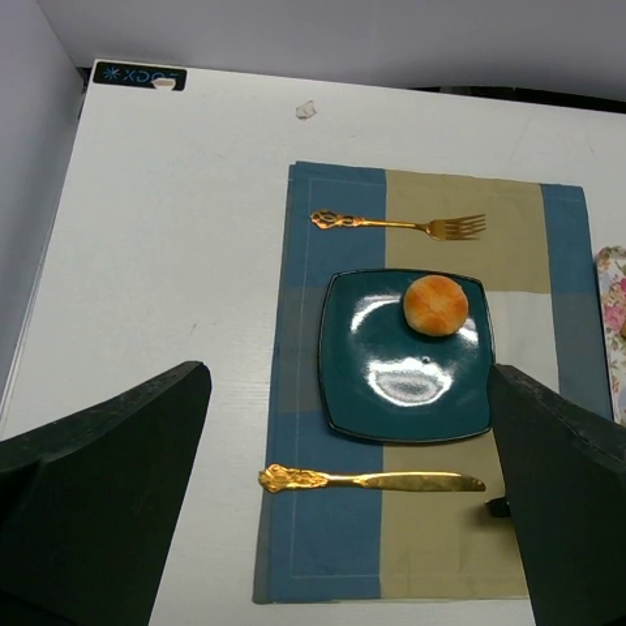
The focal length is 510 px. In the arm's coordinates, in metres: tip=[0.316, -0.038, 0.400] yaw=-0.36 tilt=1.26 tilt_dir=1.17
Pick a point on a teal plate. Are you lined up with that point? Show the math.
Teal plate: pixel (395, 384)
Spot straight below the gripper: (305, 475)
Error right in the image ~ 0.086 m
Error up in the image ~ 0.089 m
Image right, in the arm's axes = (cos(yaw), sin(yaw)) = (cos(-0.36), sin(-0.36)) = (0.936, -0.352)
Image up, in the arm's axes = (-sin(yaw), cos(yaw)) = (0.352, 0.936)
Move = error right * image right + error up * image up = 0.086 * (0.936, -0.352) + 0.089 * (0.352, 0.936) = (0.112, 0.053) m
New position = tip + move = (0.316, -0.038) + (0.112, 0.053) = (0.428, 0.015) m
Length of the move = sqrt(0.112**2 + 0.053**2) = 0.124 m
Lined up (within 0.02 m)? 0.124 >= 0.02, so no
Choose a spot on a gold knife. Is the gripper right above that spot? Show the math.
Gold knife: pixel (277, 479)
Spot straight below the gripper: (305, 475)
Error right in the image ~ -0.026 m
Error up in the image ~ -0.004 m
Image right, in the arm's axes = (cos(yaw), sin(yaw)) = (cos(-0.36), sin(-0.36)) = (0.936, -0.352)
Image up, in the arm's axes = (-sin(yaw), cos(yaw)) = (0.352, 0.936)
Move = error right * image right + error up * image up = -0.026 * (0.936, -0.352) + (-0.004) * (0.352, 0.936) = (-0.026, 0.005) m
New position = tip + move = (0.316, -0.038) + (-0.026, 0.005) = (0.290, -0.033) m
Length of the move = sqrt((-0.026)**2 + 0.005**2) = 0.026 m
Lined up (within 0.02 m)? 0.026 >= 0.02, so no
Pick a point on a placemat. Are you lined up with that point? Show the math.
Placemat: pixel (331, 544)
Spot straight below the gripper: (305, 475)
Error right in the image ~ 0.029 m
Error up in the image ~ -0.063 m
Image right, in the arm's axes = (cos(yaw), sin(yaw)) = (cos(-0.36), sin(-0.36)) = (0.936, -0.352)
Image up, in the arm's axes = (-sin(yaw), cos(yaw)) = (0.352, 0.936)
Move = error right * image right + error up * image up = 0.029 * (0.936, -0.352) + (-0.063) * (0.352, 0.936) = (0.005, -0.069) m
New position = tip + move = (0.316, -0.038) + (0.005, -0.069) = (0.321, -0.107) m
Length of the move = sqrt(0.005**2 + (-0.069)**2) = 0.069 m
Lined up (within 0.02 m)? 0.069 >= 0.02, so no
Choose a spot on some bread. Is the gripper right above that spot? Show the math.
Bread: pixel (436, 307)
Spot straight below the gripper: (305, 475)
Error right in the image ~ 0.124 m
Error up in the image ~ 0.164 m
Image right, in the arm's axes = (cos(yaw), sin(yaw)) = (cos(-0.36), sin(-0.36)) = (0.936, -0.352)
Image up, in the arm's axes = (-sin(yaw), cos(yaw)) = (0.352, 0.936)
Move = error right * image right + error up * image up = 0.124 * (0.936, -0.352) + 0.164 * (0.352, 0.936) = (0.174, 0.110) m
New position = tip + move = (0.316, -0.038) + (0.174, 0.110) = (0.490, 0.072) m
Length of the move = sqrt(0.174**2 + 0.110**2) = 0.206 m
Lined up (within 0.02 m)? 0.206 >= 0.02, so no
